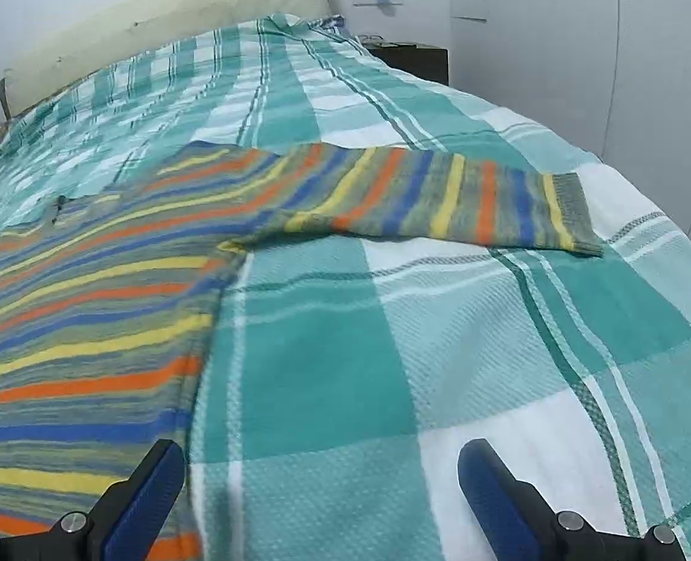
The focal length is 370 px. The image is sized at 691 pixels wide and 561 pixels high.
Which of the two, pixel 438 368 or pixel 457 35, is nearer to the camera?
pixel 438 368

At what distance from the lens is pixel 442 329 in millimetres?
180

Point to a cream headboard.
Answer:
[168,14]

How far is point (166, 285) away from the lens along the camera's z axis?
0.737ft

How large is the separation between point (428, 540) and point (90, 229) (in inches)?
14.69

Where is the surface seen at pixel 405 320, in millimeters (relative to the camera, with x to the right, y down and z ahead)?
(30, 20, 186)

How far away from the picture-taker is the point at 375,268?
220mm

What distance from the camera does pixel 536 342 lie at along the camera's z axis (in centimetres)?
16.8

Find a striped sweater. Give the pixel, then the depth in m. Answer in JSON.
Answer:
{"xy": [71, 311], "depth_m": 0.211}

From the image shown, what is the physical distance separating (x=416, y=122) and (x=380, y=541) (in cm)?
39.6

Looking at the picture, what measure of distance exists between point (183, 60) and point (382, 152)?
4.123 ft

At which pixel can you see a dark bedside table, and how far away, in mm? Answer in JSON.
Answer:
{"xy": [410, 61], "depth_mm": 1413}

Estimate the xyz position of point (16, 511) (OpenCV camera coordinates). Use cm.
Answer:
(-16.9, 11.0, 10.5)

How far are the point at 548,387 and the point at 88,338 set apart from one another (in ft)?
0.842

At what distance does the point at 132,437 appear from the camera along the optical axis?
0.141 m

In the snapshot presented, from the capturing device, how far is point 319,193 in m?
0.289

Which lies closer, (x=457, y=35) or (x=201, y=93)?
(x=201, y=93)

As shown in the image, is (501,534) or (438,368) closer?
(501,534)

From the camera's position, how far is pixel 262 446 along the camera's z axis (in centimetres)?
14.0

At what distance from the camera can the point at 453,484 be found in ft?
0.407
